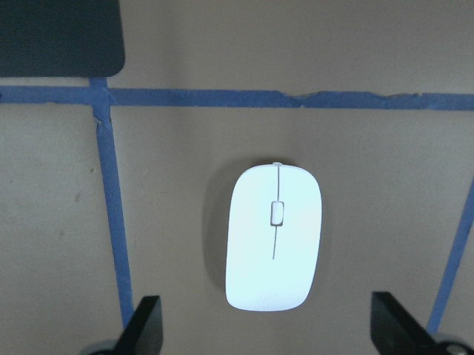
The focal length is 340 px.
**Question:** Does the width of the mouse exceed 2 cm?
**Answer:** Yes

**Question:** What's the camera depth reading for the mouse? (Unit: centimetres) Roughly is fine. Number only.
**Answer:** 21

